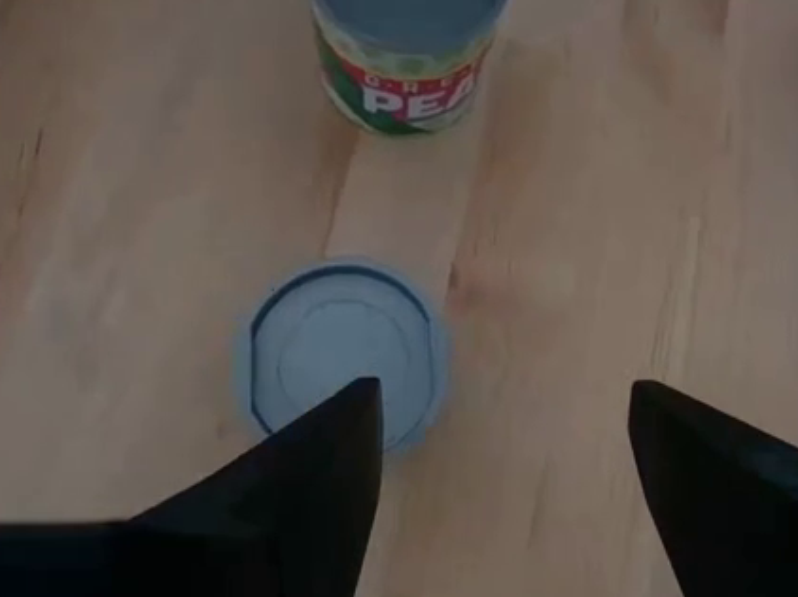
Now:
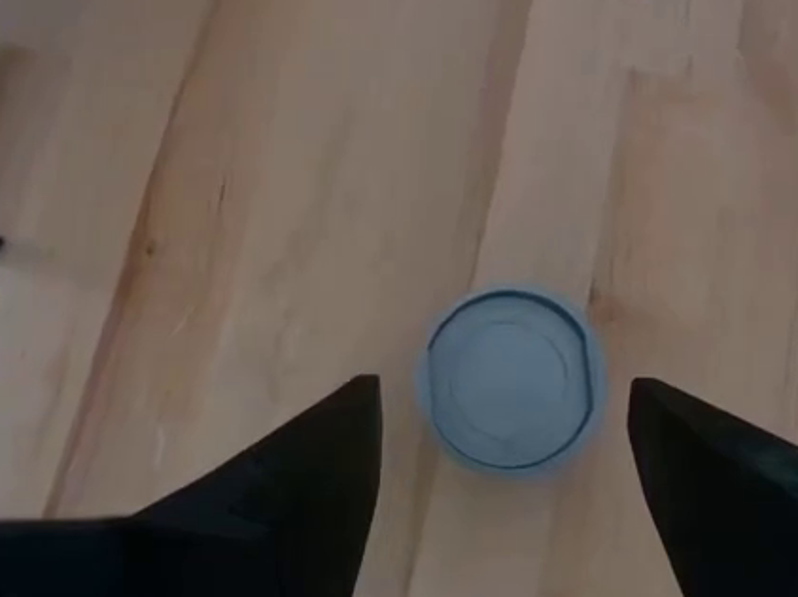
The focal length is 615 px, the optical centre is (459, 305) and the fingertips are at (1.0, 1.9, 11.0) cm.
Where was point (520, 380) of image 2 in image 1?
[356, 364]
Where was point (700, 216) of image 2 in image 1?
[573, 198]
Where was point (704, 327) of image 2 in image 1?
[570, 313]
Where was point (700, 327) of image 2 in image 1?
[566, 313]
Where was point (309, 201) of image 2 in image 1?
[138, 160]
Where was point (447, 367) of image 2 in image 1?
[275, 348]
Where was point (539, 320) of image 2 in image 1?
[383, 299]
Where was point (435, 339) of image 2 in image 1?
[263, 317]
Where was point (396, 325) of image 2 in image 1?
[230, 303]
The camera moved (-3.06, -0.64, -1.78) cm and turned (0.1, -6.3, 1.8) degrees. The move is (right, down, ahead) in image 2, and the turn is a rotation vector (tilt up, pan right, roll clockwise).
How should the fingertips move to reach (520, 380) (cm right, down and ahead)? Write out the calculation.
In image 1: (356, 364)
Lens distortion: small
Without the rotation = (356, 364) rotated by (-0.1, 6.3, -1.8) degrees = (426, 366)
Parallax in x = 426 − 520 = -94 px
Pixels from centre = 426 − 459 = -33 px
Depth = (focal length × move right − pixels from centre × move ahead) / parallax = (615 × (-3.06) − (-33) × (-1.78)) / (-94) = (-1881.9 − 58.74) / (-94) = -1940.64 / (-94) = 20.6 cm
Right of the camera = (x − centre x) × depth / focal length = (520 − 459) × 20.6 / 615 = 2.0 cm
Down from the camera = (y − centre y) × depth / focal length = (380 − 305) × 20.6 / 615 = 2.5 cm
From the fingertips = (right, down, depth) − fingertips = (2.0, 2.5, 20.6) − (1.0, 1.9, 11.0) = (1.0, 0.6, 9.6) cm
Between the fingers? no
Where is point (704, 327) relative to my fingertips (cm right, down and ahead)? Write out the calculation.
In image 1: (570, 313)
Lens distortion: small
Without the rotation = (570, 313) rotated by (-0.1, 6.3, -1.8) degrees = (642, 310)
Parallax in x = 642 − 704 = -62 px
Pixels from centre = 642 − 459 = 183 px
Depth = (focal length × move right − pixels from centre × move ahead) / parallax = (615 × (-3.06) − 183 × (-1.78)) / (-62) = (-1881.9 − (-325.74)) / (-62) = -1556.16 / (-62) = 25.1 cm
Right of the camera = (x − centre x) × depth / focal length = (704 − 459) × 25.1 / 615 = 10.0 cm
Down from the camera = (y − centre y) × depth / focal length = (327 − 305) × 25.1 / 615 = 0.9 cm
From the fingertips = (right, down, depth) − fingertips = (10.0, 0.9, 25.1) − (1.0, 1.9, 11.0) = (9.0, -1.0, 14.1) cm
Between the fingers? no
